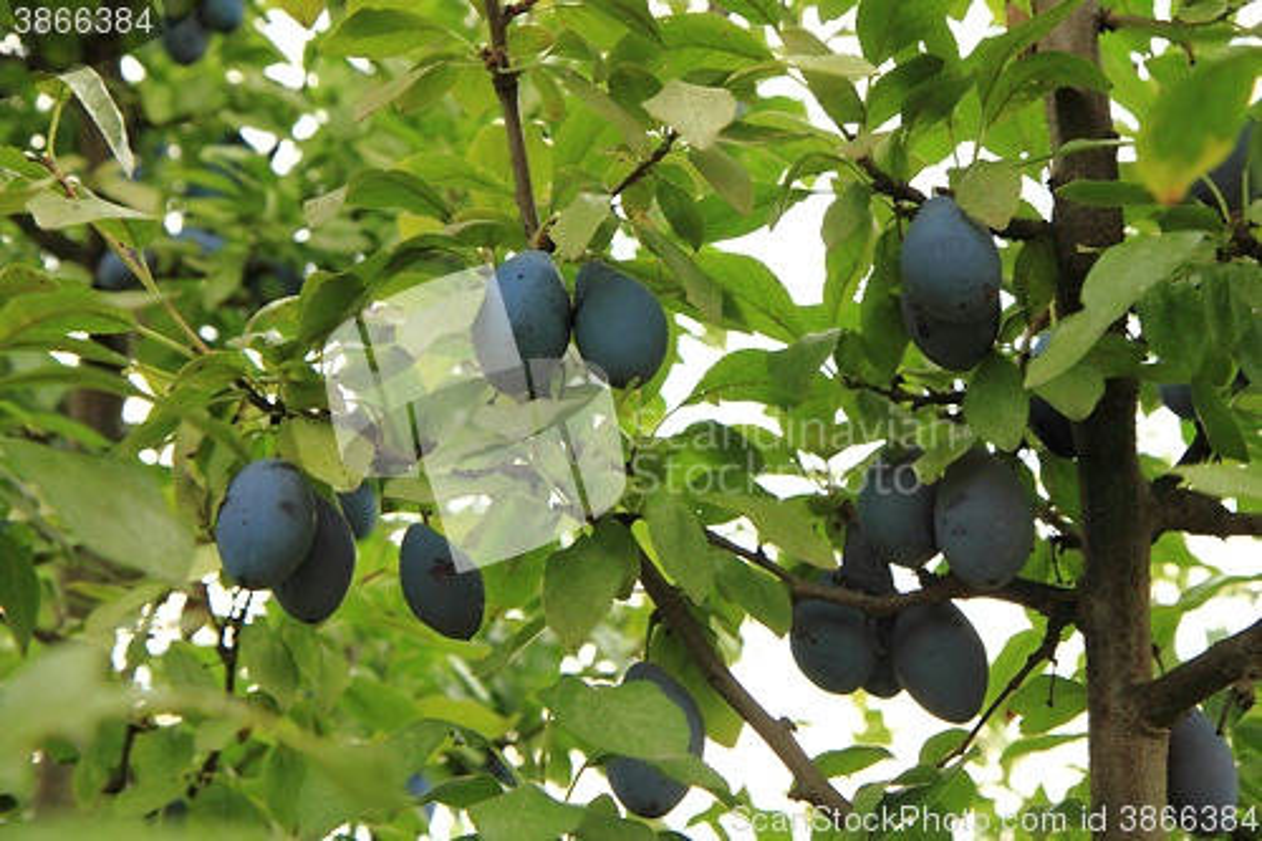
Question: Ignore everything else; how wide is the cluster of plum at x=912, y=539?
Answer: Just about 5.9 cm.

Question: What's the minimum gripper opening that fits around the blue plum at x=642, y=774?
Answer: About 3.1 cm, judging by the image.

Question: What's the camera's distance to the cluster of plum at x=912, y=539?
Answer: 56.1 cm.

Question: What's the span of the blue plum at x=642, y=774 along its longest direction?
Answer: Best guess, 4.8 cm.

